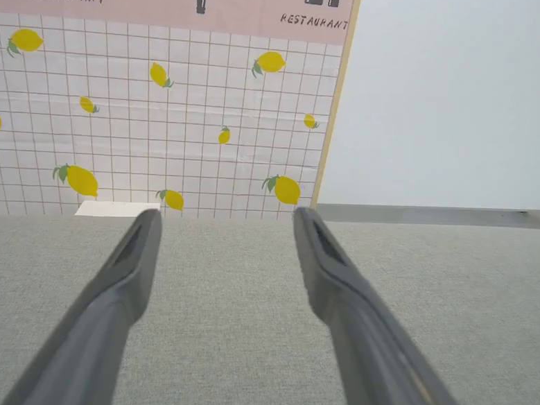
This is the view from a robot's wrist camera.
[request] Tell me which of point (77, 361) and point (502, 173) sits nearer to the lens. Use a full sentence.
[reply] Out of point (77, 361) and point (502, 173), closest to the camera is point (77, 361).
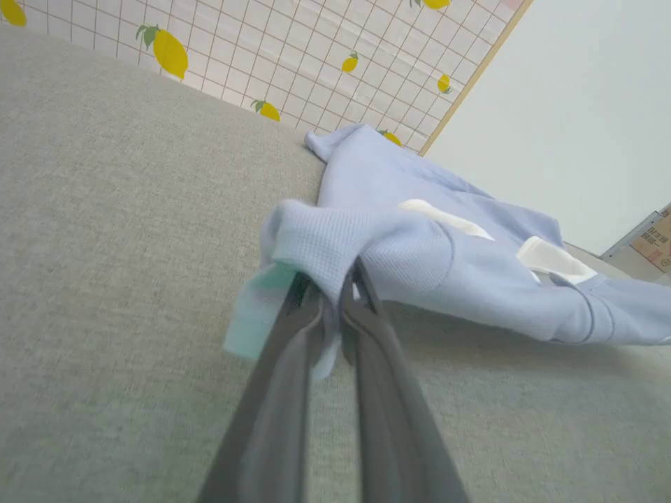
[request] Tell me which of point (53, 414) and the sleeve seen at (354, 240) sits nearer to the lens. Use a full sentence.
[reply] Out of point (53, 414) and the sleeve seen at (354, 240), closest to the camera is the sleeve seen at (354, 240).
